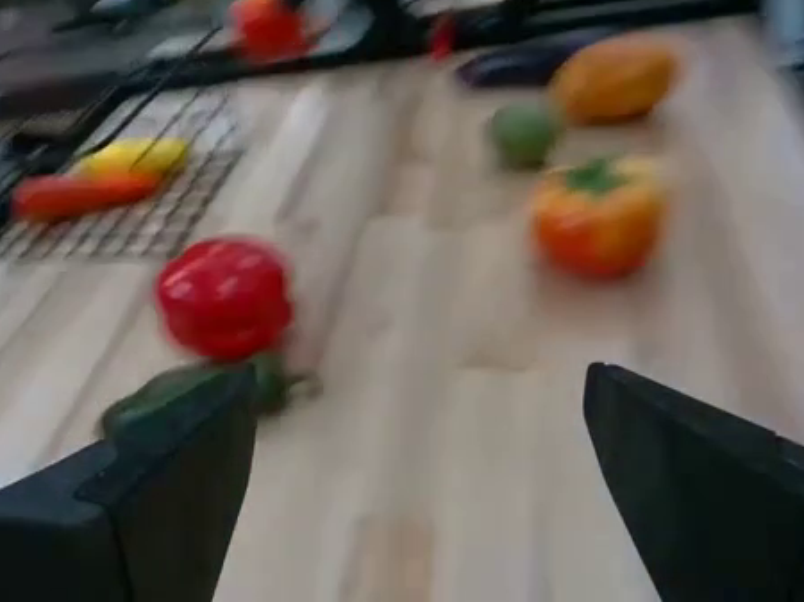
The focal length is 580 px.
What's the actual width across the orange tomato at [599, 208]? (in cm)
Somewhere near 7.2 centimetres.
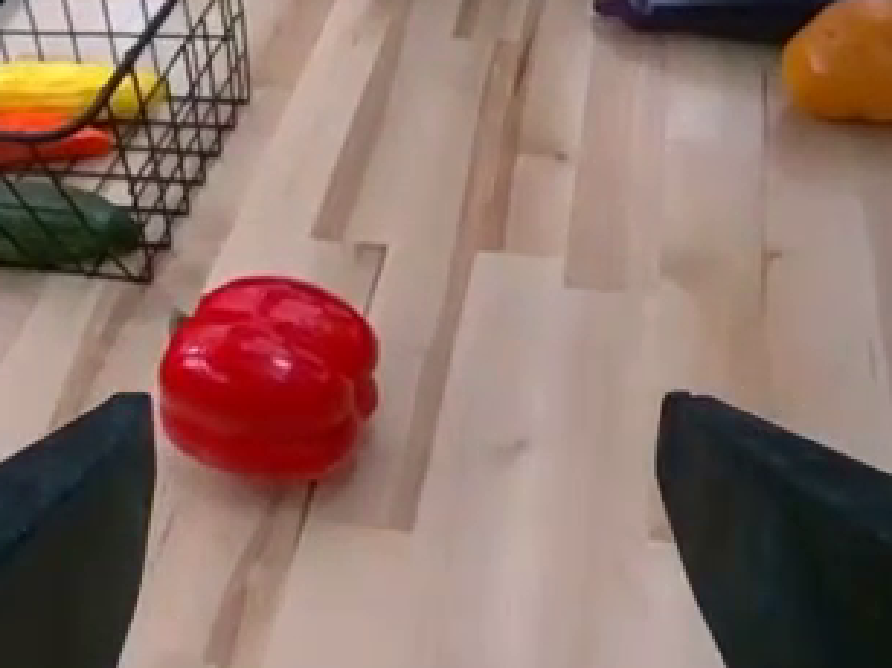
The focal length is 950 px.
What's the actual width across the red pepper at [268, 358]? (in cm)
Somewhere near 8.2 centimetres.
